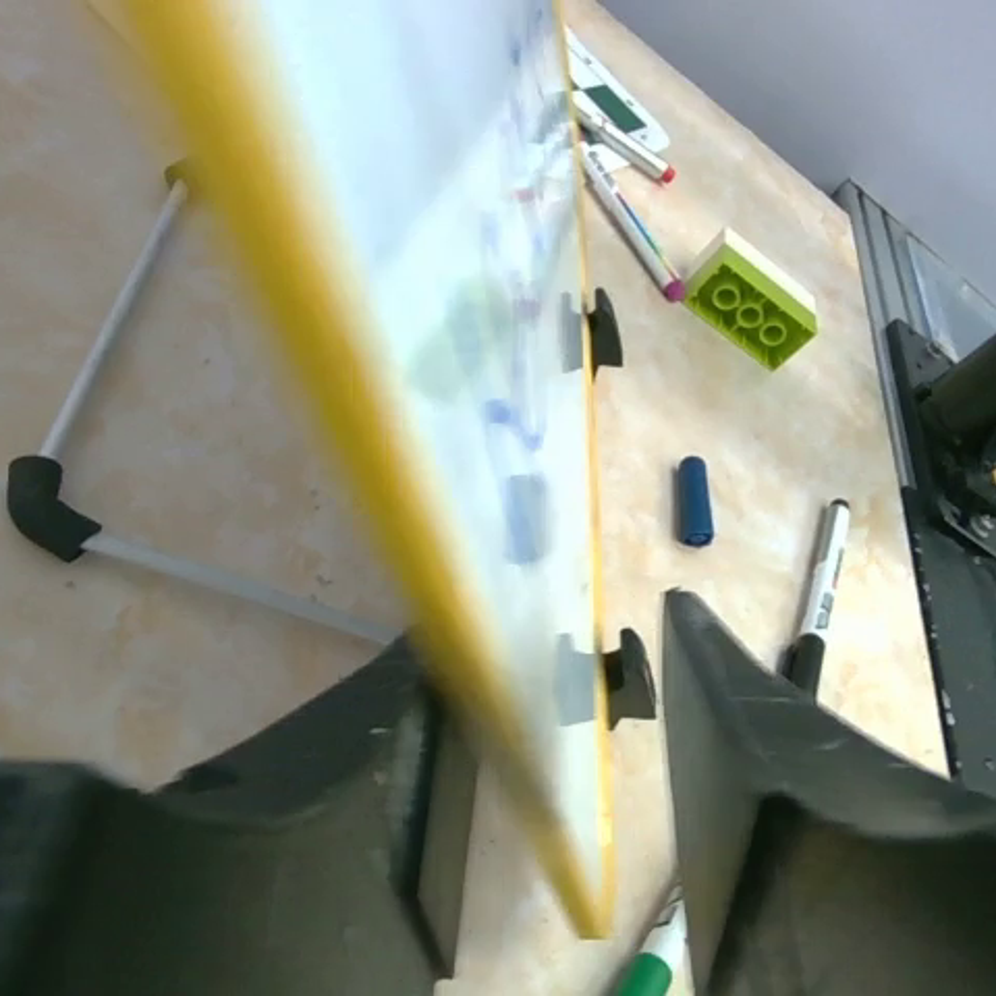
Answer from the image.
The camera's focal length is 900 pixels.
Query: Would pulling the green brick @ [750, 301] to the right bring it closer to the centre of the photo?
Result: no
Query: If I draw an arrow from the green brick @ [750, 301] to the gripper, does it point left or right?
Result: left
